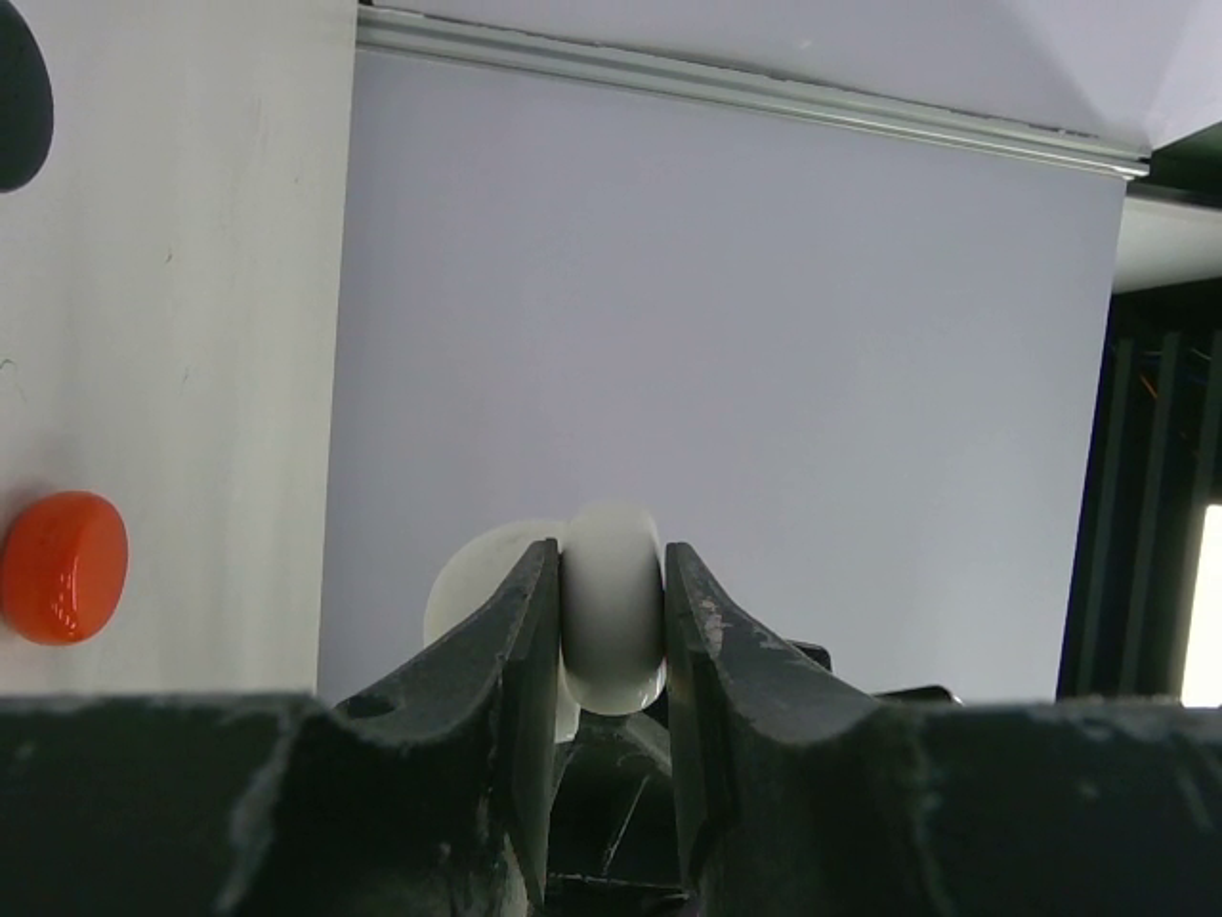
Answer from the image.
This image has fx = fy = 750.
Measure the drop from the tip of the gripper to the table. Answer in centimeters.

16

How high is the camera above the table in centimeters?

14

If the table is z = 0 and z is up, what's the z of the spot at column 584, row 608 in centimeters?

16

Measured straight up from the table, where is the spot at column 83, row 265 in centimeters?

0

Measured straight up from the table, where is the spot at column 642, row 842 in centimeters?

19

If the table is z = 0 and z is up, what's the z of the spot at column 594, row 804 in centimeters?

18

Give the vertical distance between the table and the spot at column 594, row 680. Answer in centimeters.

16

